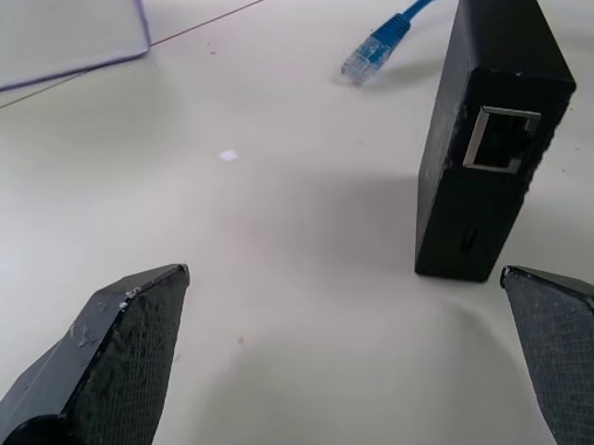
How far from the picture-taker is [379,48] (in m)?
0.205

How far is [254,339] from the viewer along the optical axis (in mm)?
113

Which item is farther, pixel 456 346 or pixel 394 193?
pixel 394 193

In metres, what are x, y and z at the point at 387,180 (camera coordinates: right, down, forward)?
(0.030, -0.014, 0.154)

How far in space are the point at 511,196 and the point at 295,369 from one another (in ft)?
0.209

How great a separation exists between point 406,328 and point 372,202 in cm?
4.6

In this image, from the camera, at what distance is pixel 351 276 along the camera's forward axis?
128mm

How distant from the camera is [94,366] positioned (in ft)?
0.200

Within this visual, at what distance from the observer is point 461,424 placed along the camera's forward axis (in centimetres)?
9.6

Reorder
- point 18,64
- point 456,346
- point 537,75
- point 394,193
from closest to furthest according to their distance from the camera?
1. point 537,75
2. point 456,346
3. point 394,193
4. point 18,64

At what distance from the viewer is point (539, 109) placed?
0.092m

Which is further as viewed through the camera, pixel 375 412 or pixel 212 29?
pixel 212 29

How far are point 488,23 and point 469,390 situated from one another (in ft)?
0.269

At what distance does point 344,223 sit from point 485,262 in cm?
4.3

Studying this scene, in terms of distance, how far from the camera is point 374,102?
191 mm

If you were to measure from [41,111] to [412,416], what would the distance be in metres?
0.192

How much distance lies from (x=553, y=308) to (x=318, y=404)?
0.172ft

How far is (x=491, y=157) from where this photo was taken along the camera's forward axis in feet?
0.328

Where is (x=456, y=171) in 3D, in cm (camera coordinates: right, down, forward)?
(3.6, -1.1, 10.3)

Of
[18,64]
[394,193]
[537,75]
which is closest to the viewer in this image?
[537,75]

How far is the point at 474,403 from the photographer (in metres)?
0.100

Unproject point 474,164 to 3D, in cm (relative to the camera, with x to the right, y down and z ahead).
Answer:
(3.9, -1.3, 10.2)
